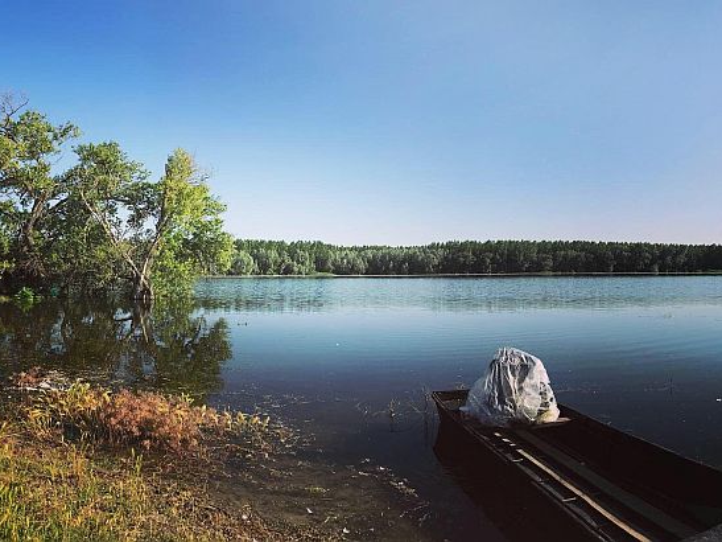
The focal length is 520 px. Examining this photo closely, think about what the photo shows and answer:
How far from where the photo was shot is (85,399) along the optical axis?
1261cm

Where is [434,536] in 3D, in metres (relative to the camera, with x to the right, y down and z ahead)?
(1.16, 4.17, 8.29)

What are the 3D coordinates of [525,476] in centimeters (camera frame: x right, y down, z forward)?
(277, 346, 891)

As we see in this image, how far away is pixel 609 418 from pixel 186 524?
11.9m

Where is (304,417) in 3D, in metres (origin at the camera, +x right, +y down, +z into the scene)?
(-1.58, 4.03, 14.40)

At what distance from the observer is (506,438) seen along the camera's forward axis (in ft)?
36.8

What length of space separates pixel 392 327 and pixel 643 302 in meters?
29.6

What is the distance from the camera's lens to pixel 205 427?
1268 centimetres

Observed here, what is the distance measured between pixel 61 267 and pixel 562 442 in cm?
5231

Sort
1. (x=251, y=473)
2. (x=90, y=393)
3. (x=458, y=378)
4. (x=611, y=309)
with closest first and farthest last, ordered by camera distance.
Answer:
(x=251, y=473) → (x=90, y=393) → (x=458, y=378) → (x=611, y=309)

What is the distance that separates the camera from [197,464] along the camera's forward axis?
10.4 meters

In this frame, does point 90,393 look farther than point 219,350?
No

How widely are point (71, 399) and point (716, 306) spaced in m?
50.3

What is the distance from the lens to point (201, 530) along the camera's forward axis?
7.39m

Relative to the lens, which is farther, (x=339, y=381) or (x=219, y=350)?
(x=219, y=350)

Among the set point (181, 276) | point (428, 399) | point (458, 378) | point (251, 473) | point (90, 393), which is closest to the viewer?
point (251, 473)

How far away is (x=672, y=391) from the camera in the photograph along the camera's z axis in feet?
58.1

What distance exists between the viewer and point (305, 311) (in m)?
44.6

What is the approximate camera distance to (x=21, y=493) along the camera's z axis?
7.35 metres

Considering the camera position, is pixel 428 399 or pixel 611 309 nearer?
pixel 428 399

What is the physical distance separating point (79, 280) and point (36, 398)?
44.1 metres

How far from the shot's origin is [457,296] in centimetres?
5985

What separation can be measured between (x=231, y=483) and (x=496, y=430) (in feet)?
18.8
